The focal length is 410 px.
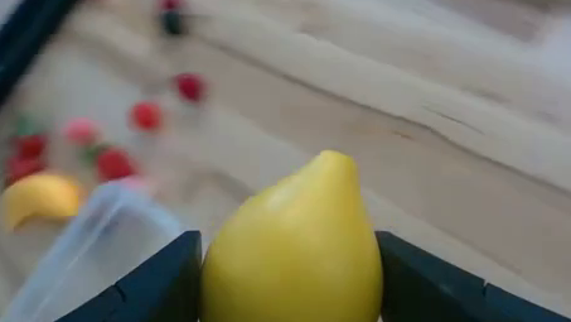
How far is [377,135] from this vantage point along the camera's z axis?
296mm

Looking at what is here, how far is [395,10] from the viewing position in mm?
332

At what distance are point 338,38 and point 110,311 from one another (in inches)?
12.34

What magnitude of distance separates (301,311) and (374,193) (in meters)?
0.20

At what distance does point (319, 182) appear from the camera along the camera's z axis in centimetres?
9.7

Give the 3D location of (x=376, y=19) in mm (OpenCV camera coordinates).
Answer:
(71, -111, 336)

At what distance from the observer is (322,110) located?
0.32m

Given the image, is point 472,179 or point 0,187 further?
point 0,187

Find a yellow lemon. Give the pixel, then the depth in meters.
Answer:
[293,284], 0.085 meters

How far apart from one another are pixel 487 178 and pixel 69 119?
391 mm

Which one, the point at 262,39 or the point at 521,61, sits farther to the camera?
the point at 262,39

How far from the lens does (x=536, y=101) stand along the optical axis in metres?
0.27

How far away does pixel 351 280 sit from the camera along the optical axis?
0.291 feet

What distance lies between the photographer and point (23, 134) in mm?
425

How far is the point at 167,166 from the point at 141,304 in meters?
0.30

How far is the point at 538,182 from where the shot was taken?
0.25 m

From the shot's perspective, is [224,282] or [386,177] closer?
[224,282]

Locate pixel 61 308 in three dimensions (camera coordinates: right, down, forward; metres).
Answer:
(-0.190, 0.125, 0.329)
